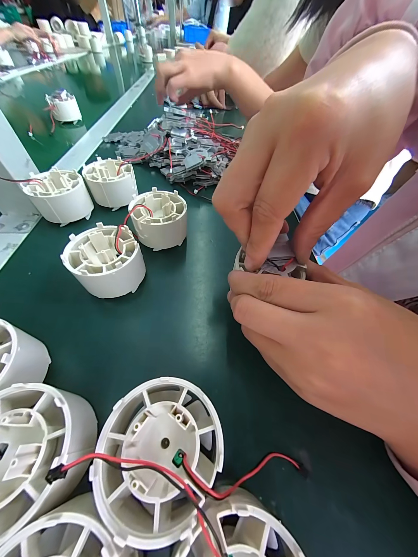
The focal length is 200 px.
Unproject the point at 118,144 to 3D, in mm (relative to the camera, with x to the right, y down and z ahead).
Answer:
(-164, -243, 354)

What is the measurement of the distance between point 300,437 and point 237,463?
0.133 feet

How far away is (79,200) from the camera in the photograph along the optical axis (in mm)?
202

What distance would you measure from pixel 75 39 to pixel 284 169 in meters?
2.24

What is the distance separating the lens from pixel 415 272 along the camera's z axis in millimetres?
147

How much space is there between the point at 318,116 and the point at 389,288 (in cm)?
15.5

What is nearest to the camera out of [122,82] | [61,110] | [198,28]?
[61,110]

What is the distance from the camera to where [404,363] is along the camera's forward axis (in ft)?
0.28

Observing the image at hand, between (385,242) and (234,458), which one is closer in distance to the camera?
(234,458)

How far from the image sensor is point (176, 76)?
0.30 m

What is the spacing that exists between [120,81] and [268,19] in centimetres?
218.2

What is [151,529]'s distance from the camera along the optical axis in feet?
0.23

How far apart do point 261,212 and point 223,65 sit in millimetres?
357

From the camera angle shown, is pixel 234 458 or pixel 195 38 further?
pixel 195 38

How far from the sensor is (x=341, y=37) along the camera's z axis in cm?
14.7

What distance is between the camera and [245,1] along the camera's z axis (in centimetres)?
128.3

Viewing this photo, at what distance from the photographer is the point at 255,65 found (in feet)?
1.93

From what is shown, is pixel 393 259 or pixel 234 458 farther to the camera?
pixel 393 259

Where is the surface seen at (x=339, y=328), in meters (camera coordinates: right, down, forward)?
(0.055, 0.021, 0.083)

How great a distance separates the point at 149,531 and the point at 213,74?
1.540 ft

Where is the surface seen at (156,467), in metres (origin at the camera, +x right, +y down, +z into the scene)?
(-0.019, 0.068, 0.071)

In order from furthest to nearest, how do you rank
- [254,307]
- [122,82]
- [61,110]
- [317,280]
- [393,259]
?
[122,82], [61,110], [393,259], [317,280], [254,307]

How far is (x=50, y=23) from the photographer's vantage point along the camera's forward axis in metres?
1.33
